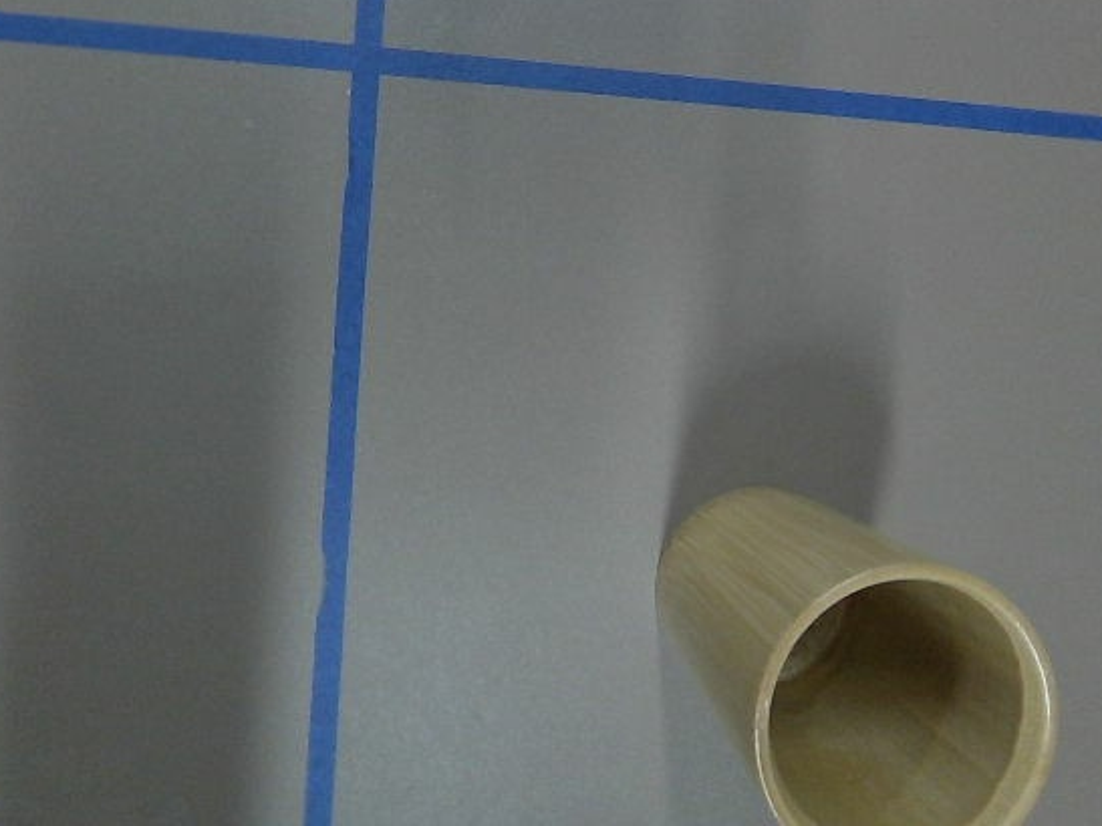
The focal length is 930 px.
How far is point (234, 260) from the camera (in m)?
0.339
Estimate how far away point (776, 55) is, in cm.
36.2
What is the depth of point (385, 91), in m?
0.345
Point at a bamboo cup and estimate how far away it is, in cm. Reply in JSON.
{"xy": [871, 687], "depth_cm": 32.9}
